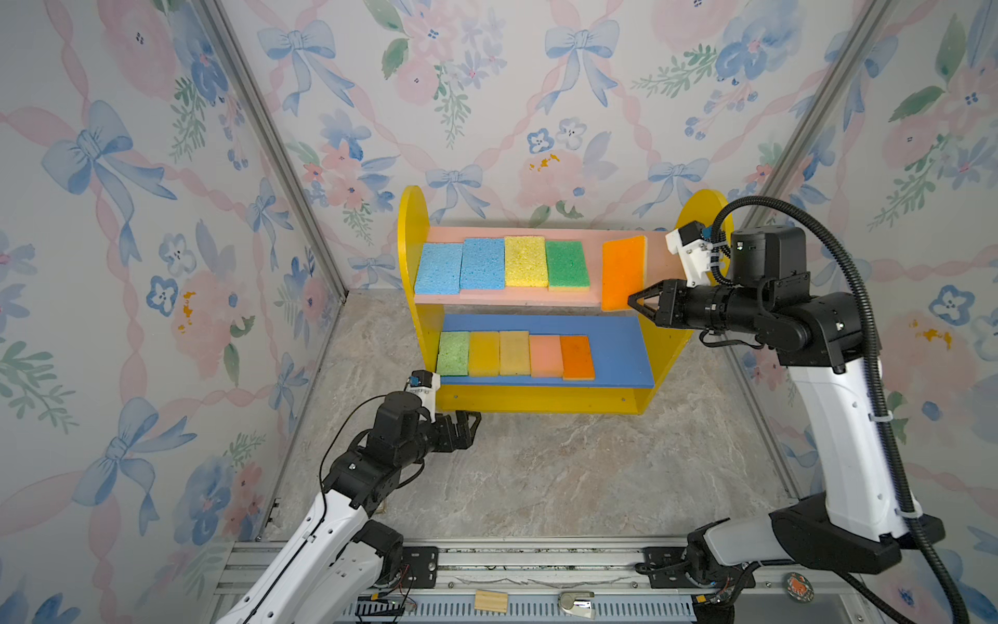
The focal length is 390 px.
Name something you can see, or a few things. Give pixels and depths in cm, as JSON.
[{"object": "pink salmon sponge", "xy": [547, 355], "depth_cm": 87.0}, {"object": "pale yellow sponge", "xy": [514, 345], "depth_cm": 89.8}]
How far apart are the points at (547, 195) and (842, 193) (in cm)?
62.7
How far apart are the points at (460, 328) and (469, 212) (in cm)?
33.2
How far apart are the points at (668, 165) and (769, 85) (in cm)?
23.5
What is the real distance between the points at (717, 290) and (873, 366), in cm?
17.3
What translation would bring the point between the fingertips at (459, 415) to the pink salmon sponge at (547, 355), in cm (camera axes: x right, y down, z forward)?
18.5, -11.3, 9.2
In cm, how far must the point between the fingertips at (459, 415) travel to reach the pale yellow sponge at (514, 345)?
21.3
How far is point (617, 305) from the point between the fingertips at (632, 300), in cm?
2.4
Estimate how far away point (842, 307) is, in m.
0.385
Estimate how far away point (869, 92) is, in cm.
74.4
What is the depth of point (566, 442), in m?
0.924
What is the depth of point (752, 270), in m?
0.440
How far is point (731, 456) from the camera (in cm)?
90.3
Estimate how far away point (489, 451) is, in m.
0.911
